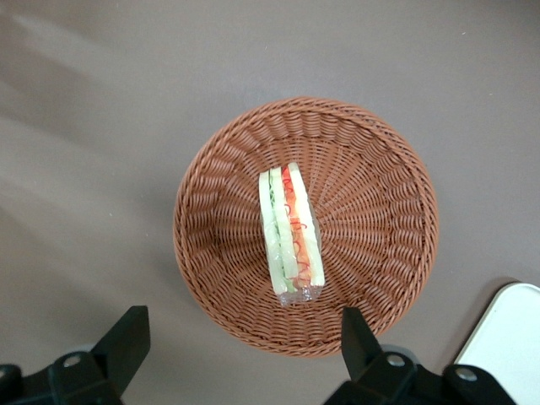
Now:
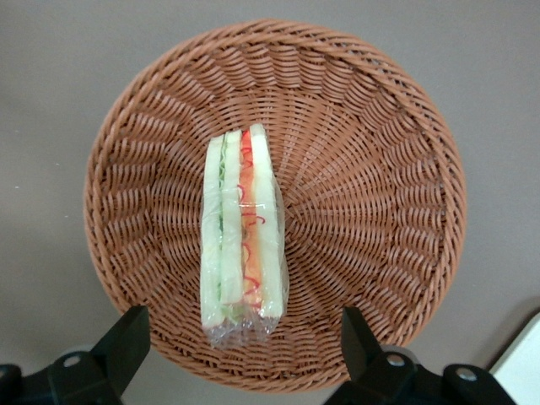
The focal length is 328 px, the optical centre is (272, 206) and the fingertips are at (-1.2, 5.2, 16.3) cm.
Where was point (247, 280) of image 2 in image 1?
[300, 263]
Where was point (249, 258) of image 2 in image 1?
[300, 250]
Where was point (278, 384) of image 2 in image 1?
[315, 349]
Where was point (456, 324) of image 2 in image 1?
[440, 303]
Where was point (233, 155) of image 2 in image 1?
[278, 184]
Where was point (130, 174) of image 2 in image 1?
[202, 200]
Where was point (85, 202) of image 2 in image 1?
[174, 220]
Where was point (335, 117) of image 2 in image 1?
[344, 155]
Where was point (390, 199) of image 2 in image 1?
[386, 211]
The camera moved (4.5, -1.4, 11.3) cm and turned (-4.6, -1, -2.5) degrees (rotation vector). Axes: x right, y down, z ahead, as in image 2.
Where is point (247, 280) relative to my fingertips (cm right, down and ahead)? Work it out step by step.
Same point in image 1: (300, 263)
Lens distortion: small
Corrected for the turn = (300, 263) rotated by (4.6, 1, 2.5) degrees = (304, 238)
Disparity in x = 304 - 247 = 57 px
Pixels from centre = 304 - 272 = 32 px
Depth = (focal length * move right - pixels from centre * move ahead) / disparity = (328 * 4.5 - 32 * 11.3) / 57 = (1476 - 361.6) / 57 = 1114.4 / 57 = 19.6 cm
Right of the camera = (x - centre x) * depth / focal length = (247 - 272) * 19.6 / 328 = -1.5 cm
Down from the camera = (y - centre y) * depth / focal length = (280 - 206) * 19.6 / 328 = 4.4 cm
From the fingertips = (right, down, depth) - fingertips = (-1.5, 4.4, 19.6) - (-1.2, 5.2, 16.3) = (-0.3, -0.8, 3.3) cm
Would the fingertips close on that exact spot? no
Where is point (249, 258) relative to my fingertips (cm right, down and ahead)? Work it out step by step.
Same point in image 1: (300, 250)
Lens distortion: small
Corrected for the turn = (300, 250) rotated by (4.6, 1, 2.5) degrees = (304, 225)
Disparity in x = 304 - 249 = 55 px
Pixels from centre = 304 - 272 = 32 px
Depth = (focal length * move right - pixels from centre * move ahead) / disparity = (328 * 4.5 - 32 * 11.3) / 55 = (1476 - 361.6) / 55 = 1114.4 / 55 = 20.3 cm
Right of the camera = (x - centre x) * depth / focal length = (249 - 272) * 20.3 / 328 = -1.4 cm
Down from the camera = (y - centre y) * depth / focal length = (258 - 206) * 20.3 / 328 = 3.2 cm
From the fingertips = (right, down, depth) - fingertips = (-1.4, 3.2, 20.3) - (-1.2, 5.2, 16.3) = (-0.2, -2.0, 4.0) cm
Would the fingertips close on that exact spot? no
